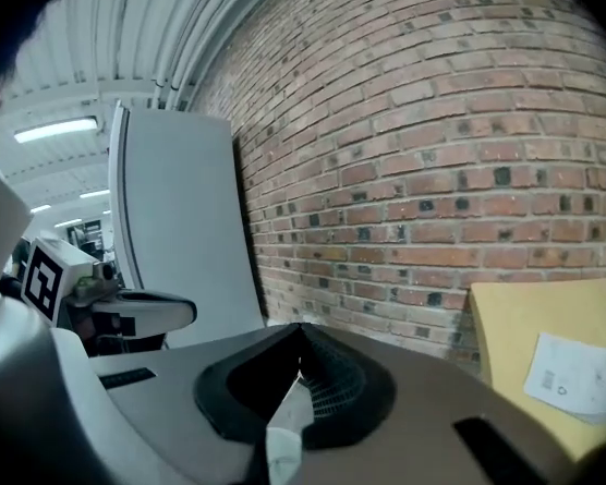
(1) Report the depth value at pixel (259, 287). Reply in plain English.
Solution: Approximately 940 millimetres.
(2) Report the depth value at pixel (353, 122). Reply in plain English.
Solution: Approximately 404 millimetres.
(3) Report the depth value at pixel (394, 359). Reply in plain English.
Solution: Approximately 58 millimetres.
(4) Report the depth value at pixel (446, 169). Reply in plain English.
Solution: Approximately 289 millimetres.
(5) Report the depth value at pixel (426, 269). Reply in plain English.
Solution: Approximately 365 millimetres.
